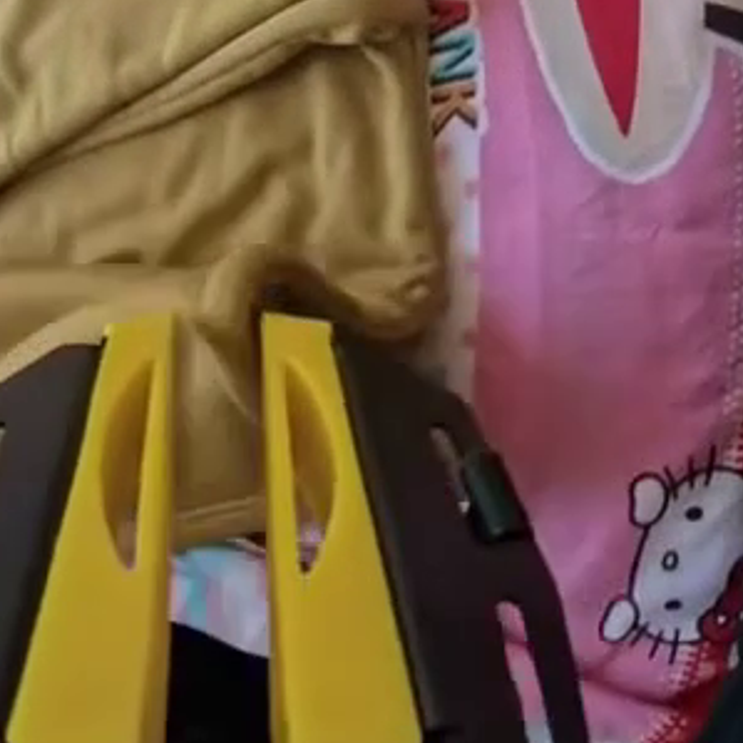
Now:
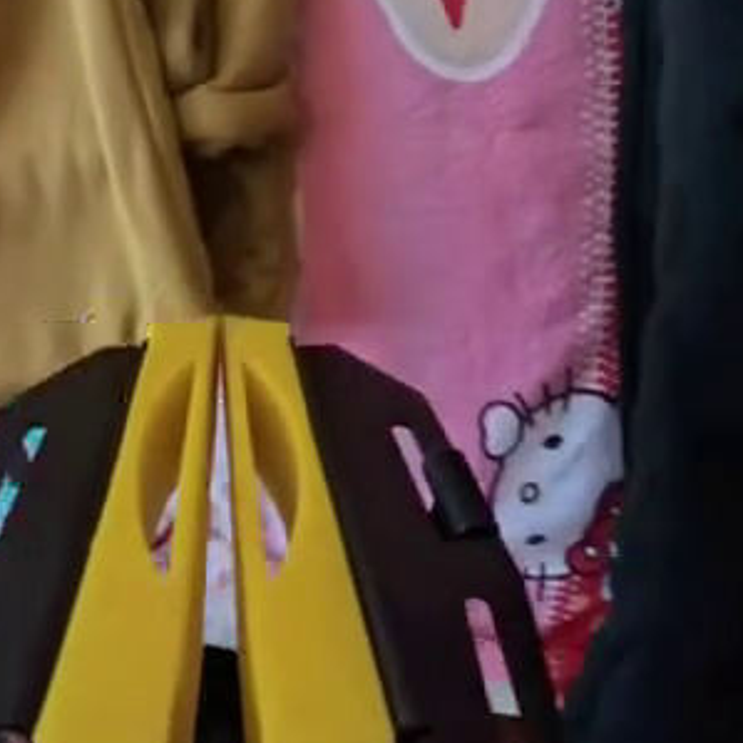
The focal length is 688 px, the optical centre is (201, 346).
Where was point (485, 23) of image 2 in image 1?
[651, 131]
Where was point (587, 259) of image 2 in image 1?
[734, 347]
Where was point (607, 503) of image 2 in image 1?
[739, 573]
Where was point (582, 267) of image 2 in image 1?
[729, 354]
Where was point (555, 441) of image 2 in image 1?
[696, 513]
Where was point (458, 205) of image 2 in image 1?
[620, 293]
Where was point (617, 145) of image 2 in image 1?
out of view
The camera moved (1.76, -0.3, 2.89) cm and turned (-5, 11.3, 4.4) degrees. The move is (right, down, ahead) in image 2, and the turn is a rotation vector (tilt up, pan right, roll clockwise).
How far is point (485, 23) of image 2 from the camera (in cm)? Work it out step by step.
Match in image 1: (651, 131)
Lens distortion: too large to triangulate
Depth by eye ≈ 17.9 cm
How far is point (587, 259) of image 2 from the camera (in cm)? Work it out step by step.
Match in image 1: (734, 347)
Lens distortion: too large to triangulate
Depth by eye ≈ 18.6 cm
